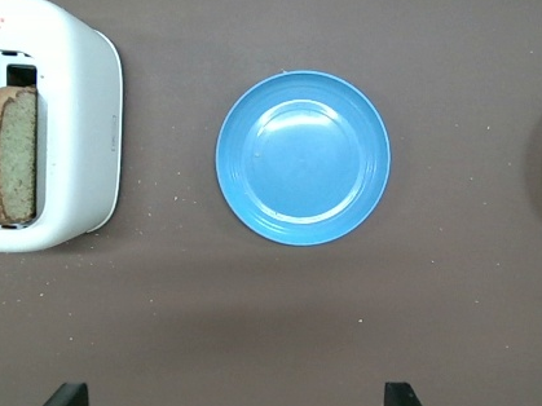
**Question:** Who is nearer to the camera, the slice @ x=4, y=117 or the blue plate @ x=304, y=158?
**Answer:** I'd say the slice.

